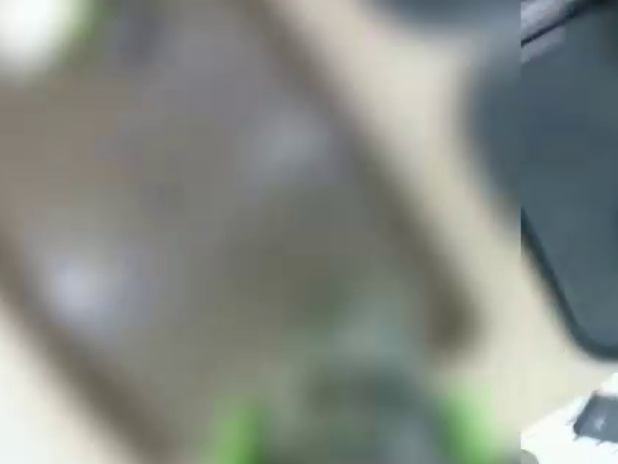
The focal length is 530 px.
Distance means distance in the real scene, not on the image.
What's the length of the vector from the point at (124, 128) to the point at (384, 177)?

Measured in 3D, the distance from the point at (124, 128) to the point at (384, 177) is 0.170 m.

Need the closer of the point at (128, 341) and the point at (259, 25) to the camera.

In this photo, of the point at (128, 341) and the point at (259, 25), the one closer to the camera is the point at (259, 25).

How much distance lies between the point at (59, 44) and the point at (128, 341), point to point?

The straight-line distance between the point at (59, 44) and the point at (128, 341) is 0.215 m.

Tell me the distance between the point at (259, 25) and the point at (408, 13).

distance from the point at (259, 25) to the point at (408, 13) is roughly 0.090 m

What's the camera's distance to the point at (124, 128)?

The range from the camera to the point at (124, 128) is 0.329 m.

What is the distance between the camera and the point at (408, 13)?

The point at (408, 13) is at a depth of 0.305 m.

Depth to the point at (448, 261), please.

The camera is separated from the point at (448, 261) by 0.347 m.

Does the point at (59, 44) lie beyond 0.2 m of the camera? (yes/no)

Yes

